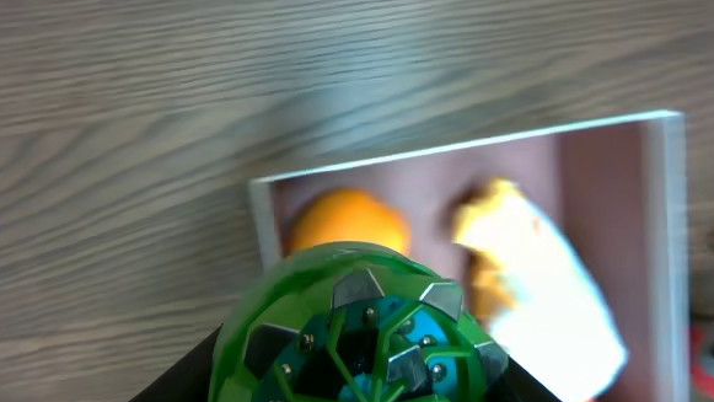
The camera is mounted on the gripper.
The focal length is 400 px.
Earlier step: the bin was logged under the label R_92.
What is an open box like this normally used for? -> Holding and storing small items
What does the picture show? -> A green rounded device with a lattice pattern is in front of an open box holding an orange object and a white and yellowish one, on a wood-grain surface.
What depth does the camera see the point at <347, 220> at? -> Around 205 mm.
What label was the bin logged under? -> The bin was logged under the label R_92.
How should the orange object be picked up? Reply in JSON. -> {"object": "orange rounded object", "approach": "from above", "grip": "gentle", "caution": "avoid hitting the box walls"}
